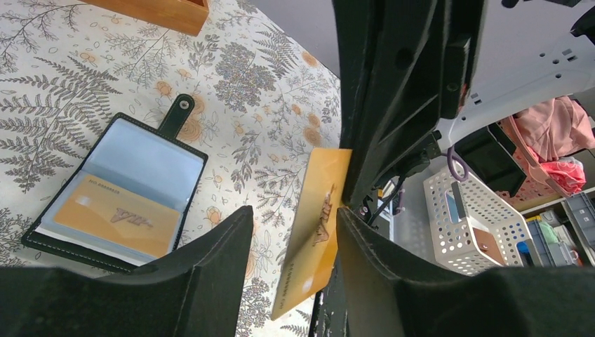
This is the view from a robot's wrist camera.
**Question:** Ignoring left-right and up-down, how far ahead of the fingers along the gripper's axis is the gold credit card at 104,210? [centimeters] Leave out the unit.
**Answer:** 5.3

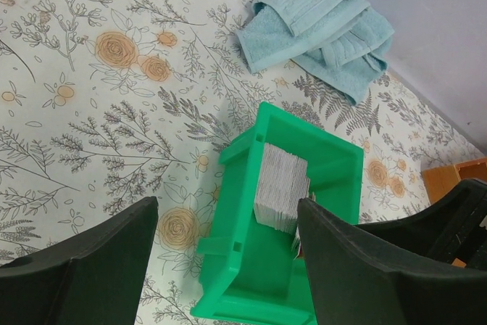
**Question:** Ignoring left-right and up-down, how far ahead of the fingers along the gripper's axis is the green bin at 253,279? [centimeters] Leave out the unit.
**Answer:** 3.0

